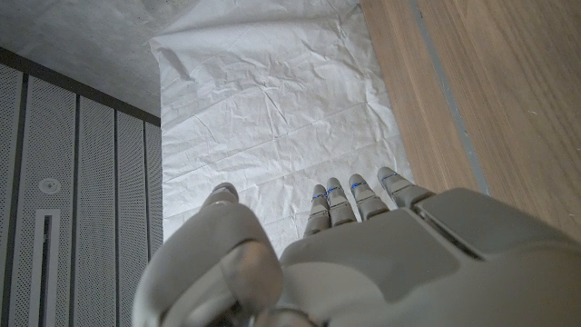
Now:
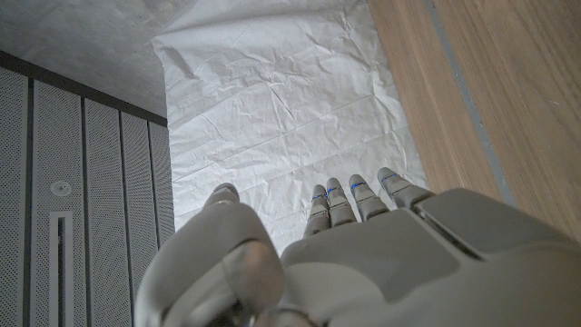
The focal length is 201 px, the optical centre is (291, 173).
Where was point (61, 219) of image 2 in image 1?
[48, 217]
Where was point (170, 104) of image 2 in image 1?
[164, 105]
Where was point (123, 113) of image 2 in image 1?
[119, 113]
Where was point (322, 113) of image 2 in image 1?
[315, 118]
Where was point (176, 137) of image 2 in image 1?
[169, 138]
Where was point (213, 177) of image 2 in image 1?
[204, 179]
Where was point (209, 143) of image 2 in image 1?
[201, 145]
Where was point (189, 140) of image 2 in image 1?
[181, 141]
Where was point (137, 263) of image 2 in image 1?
[126, 263]
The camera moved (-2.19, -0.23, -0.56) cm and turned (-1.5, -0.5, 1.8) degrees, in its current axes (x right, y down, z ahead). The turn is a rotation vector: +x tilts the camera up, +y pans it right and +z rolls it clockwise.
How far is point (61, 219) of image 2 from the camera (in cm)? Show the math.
Match in image 1: (48, 217)
Lens distortion: small
Without the rotation = (48, 217) rotated by (1.5, 0.5, -1.8) degrees = (55, 219)
Disparity in x = 55 - 61 = -6 px, too small to triangulate
Depth ≈ 98.7 cm
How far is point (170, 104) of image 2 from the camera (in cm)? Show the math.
Match in image 1: (164, 105)
Lens distortion: small, but non-square pixels can throw off triangulation
Depth ≈ 84.0 cm
